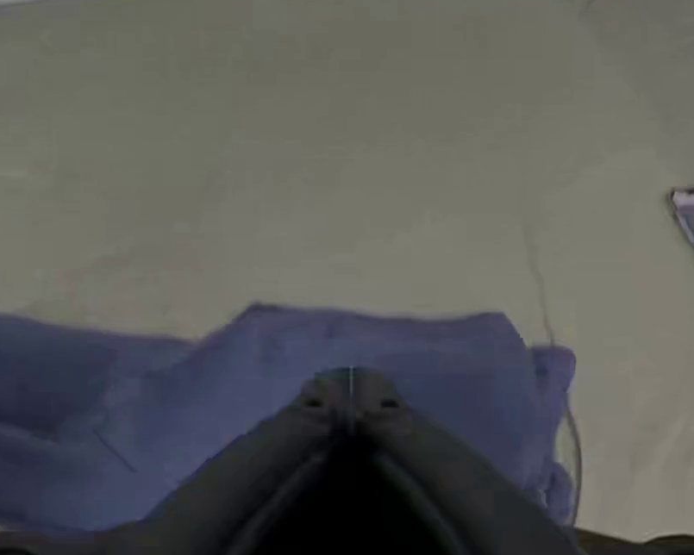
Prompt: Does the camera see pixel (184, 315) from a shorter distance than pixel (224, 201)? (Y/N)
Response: Y

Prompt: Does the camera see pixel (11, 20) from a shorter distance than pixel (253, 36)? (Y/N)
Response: N

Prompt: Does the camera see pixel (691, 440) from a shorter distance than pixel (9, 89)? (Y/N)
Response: Y

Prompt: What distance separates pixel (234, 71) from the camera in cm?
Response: about 54.9 cm

